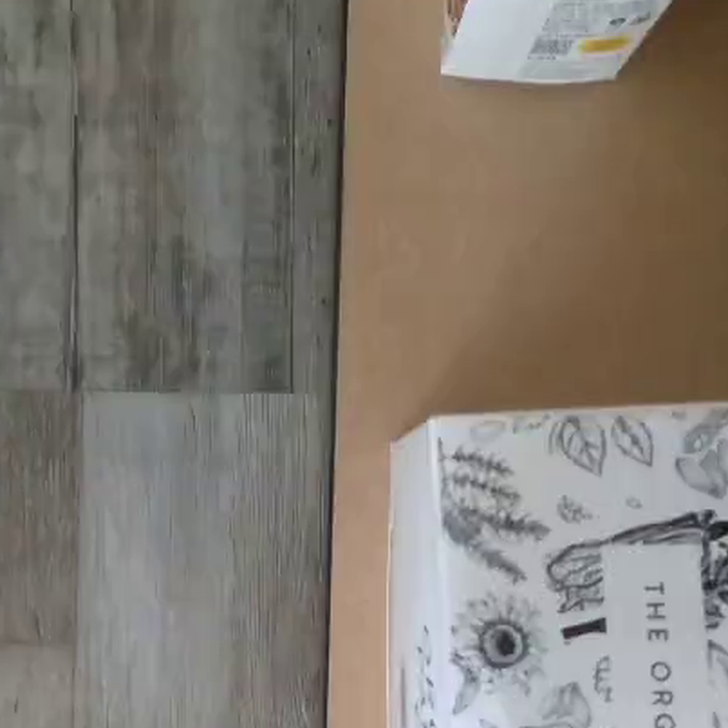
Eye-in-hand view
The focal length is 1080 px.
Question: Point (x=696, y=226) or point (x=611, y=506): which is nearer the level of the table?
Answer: Point (x=696, y=226)

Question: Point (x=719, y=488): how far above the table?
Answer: 0.185m

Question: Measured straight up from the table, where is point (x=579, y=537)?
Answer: 0.184m

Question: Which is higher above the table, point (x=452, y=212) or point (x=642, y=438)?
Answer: Point (x=642, y=438)

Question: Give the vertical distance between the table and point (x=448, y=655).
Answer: 0.179m

